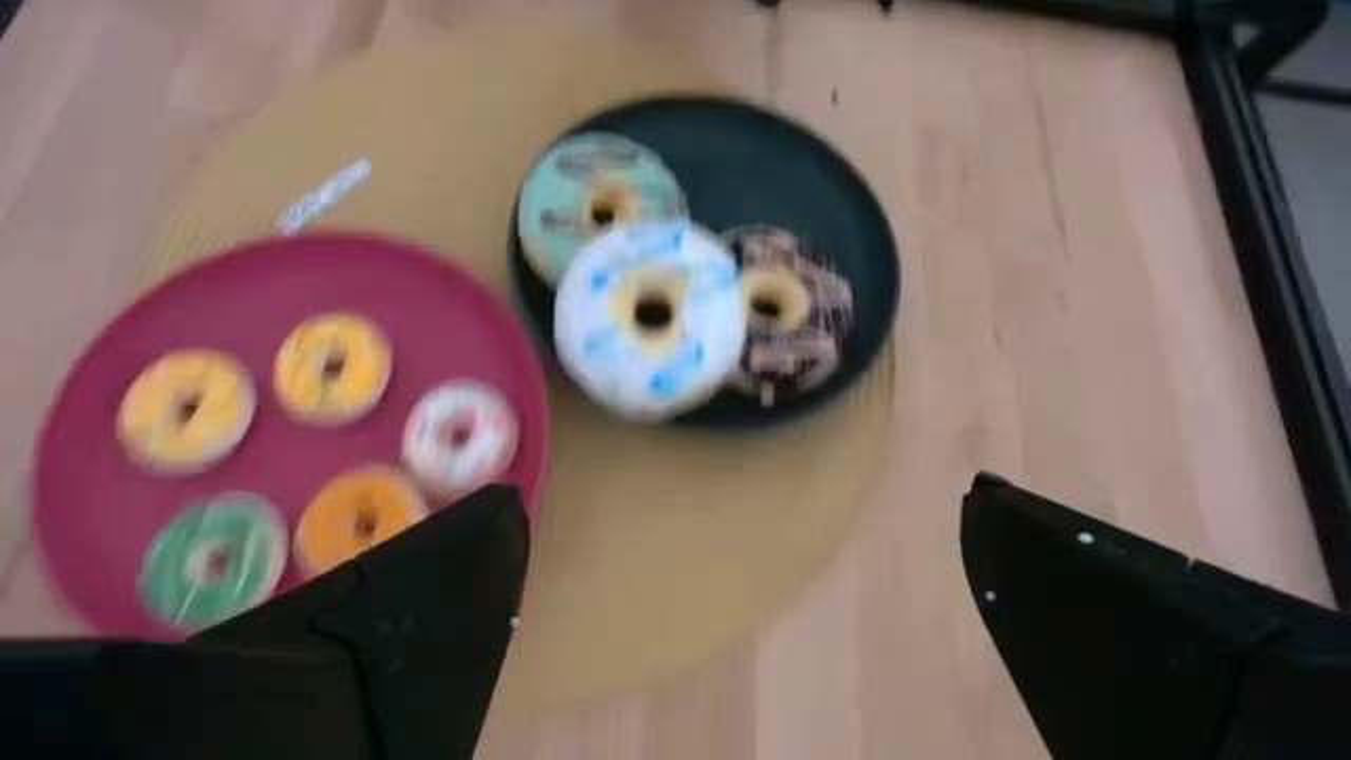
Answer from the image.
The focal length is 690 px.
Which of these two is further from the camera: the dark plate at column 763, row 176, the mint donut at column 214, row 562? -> The dark plate.
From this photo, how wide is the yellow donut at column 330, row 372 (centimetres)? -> ~5.1cm.
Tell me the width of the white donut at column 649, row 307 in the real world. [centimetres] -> ~8.3cm.
